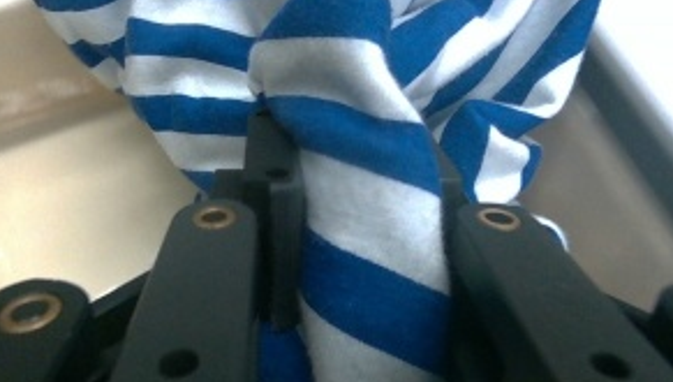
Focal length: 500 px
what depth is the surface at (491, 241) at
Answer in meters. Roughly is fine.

I'd estimate 0.08 meters.

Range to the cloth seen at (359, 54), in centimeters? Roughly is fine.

It's roughly 9 centimeters from the lens.

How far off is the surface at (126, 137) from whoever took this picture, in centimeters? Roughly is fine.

I'd estimate 18 centimeters.

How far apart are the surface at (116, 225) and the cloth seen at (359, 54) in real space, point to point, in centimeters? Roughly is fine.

That's roughly 11 centimeters.

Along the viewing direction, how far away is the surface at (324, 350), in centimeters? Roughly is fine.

8 centimeters from the camera.

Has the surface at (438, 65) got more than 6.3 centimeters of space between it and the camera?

yes

